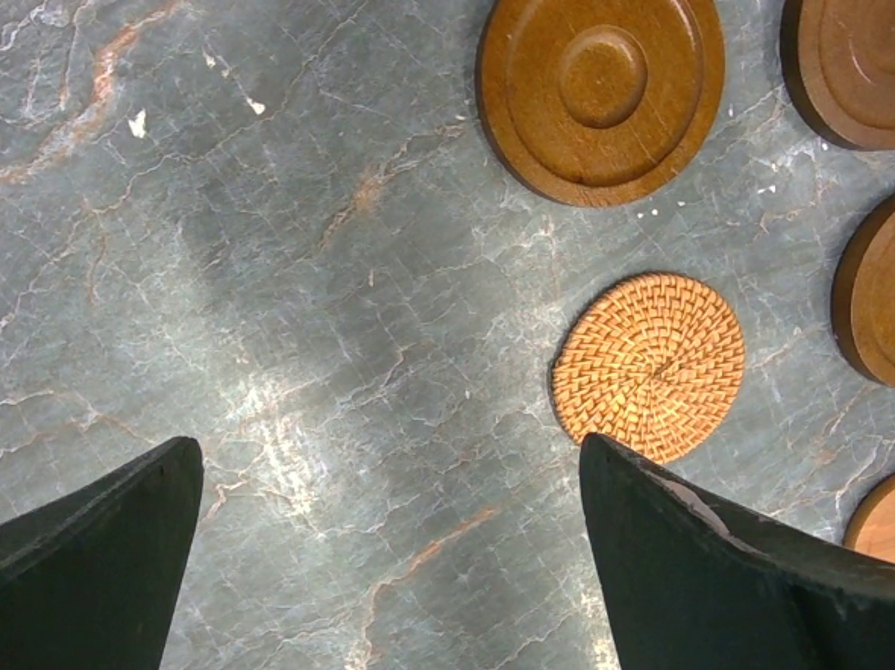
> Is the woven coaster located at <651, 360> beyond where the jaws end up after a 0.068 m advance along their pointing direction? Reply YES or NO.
YES
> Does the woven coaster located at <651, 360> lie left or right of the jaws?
My answer: right.
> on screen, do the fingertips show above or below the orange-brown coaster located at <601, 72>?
The fingertips appear below the orange-brown coaster located at <601, 72> in the picture.
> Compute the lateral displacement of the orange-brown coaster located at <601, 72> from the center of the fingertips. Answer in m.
Looks like 0.091 m right.
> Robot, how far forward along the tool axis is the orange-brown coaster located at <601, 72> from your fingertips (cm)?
19.4 cm ahead.
